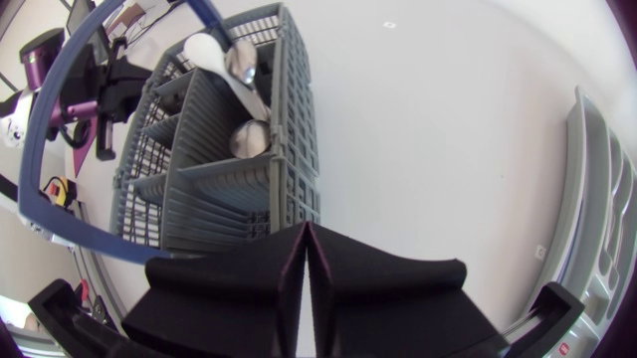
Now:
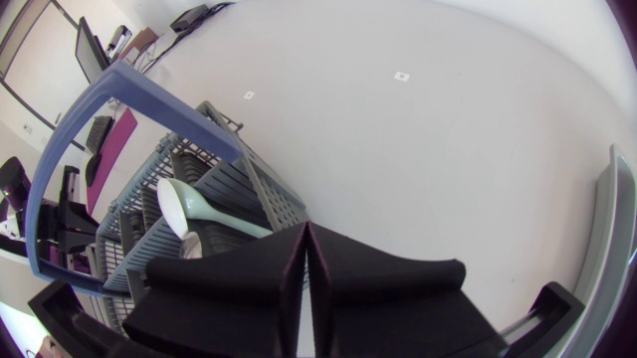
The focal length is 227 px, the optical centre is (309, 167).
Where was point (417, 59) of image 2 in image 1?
[402, 15]
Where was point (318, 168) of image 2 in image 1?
[321, 84]
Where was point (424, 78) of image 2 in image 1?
[408, 27]
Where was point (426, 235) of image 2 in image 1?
[419, 130]
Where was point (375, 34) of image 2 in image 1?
out of view
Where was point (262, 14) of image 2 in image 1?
out of view
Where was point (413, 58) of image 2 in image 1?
[398, 14]
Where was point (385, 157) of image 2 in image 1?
[378, 75]
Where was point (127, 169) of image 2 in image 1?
hidden
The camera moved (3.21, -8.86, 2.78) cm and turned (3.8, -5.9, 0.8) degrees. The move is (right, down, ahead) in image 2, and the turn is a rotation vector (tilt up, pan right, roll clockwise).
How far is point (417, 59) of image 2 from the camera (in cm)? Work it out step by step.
Match in image 1: (402, 15)
Lens distortion: too large to triangulate
Depth by eye ≈ 26.8 cm
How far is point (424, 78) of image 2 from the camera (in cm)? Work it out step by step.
Match in image 1: (408, 27)
Lens distortion: too large to triangulate
Depth by eye ≈ 25.1 cm
